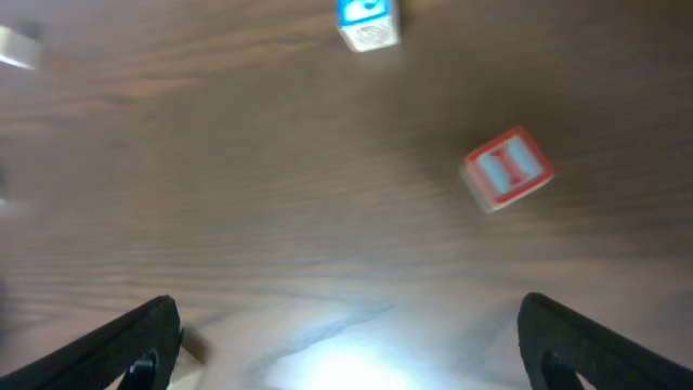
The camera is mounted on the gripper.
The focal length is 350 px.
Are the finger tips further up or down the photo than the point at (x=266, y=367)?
The finger tips are further up in the photo.
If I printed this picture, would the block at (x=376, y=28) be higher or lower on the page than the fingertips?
The block at (x=376, y=28) is higher in the picture.
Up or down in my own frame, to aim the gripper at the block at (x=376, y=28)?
Move up.
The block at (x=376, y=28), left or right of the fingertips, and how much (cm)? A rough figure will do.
From here, 2 cm right.
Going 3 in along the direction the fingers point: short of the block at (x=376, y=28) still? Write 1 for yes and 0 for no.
1
